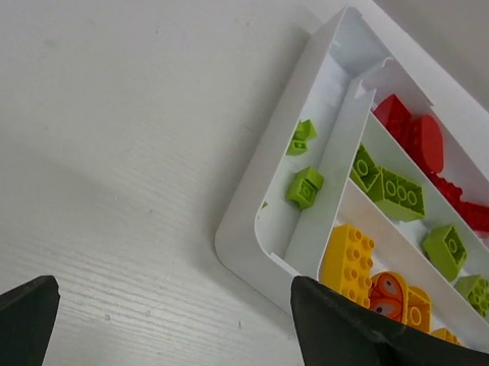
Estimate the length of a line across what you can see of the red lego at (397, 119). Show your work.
Real size ≈ 3.8 cm
Edge pixels: (382, 101), (408, 131)
Size in pixels = √((408 - 382)² + (131 - 101)²) = 40 px
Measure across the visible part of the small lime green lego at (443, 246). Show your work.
Real size ≈ 4.6 cm
Edge pixels: (433, 229), (459, 272)
Size in pixels = √((459 - 433)² + (272 - 229)²) = 50 px
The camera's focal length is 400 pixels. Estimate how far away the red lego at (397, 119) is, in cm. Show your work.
Depth = focal length × real size / size in pixels = 400 × 3.8 / 40 = 38.0 cm
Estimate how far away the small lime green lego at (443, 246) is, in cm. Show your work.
Depth = focal length × real size / size in pixels = 400 × 4.6 / 50 = 36.8 cm
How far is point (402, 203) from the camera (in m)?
0.357
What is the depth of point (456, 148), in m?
0.405
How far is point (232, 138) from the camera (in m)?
0.293
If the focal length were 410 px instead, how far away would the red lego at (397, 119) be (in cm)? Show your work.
Depth = focal length × real size / size in pixels = 410 × 3.8 / 40 = 39.0 cm
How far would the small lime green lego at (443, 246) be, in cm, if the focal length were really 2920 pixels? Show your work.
Depth = focal length × real size / size in pixels = 2920 × 4.6 / 50 = 268.6 cm
